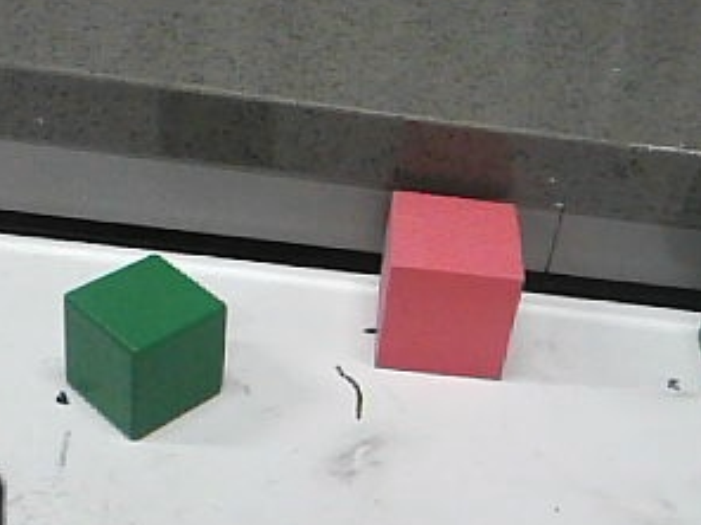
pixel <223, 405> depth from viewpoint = 50.8 centimetres
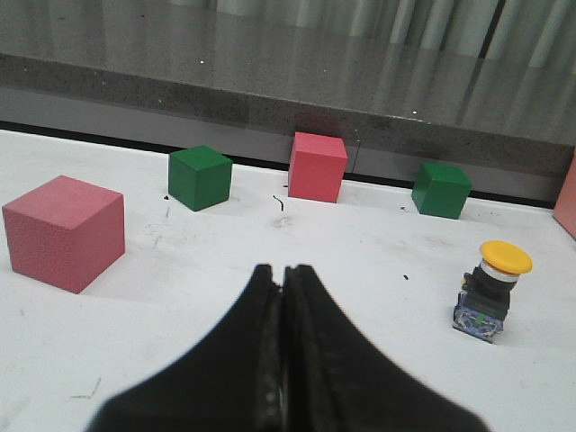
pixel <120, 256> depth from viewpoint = 38.0 centimetres
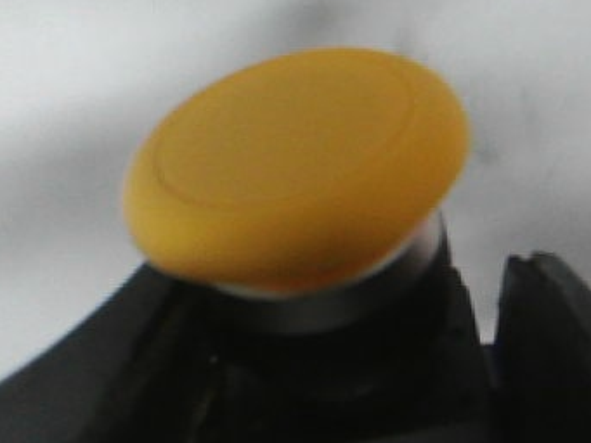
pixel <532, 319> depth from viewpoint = 10.7 centimetres
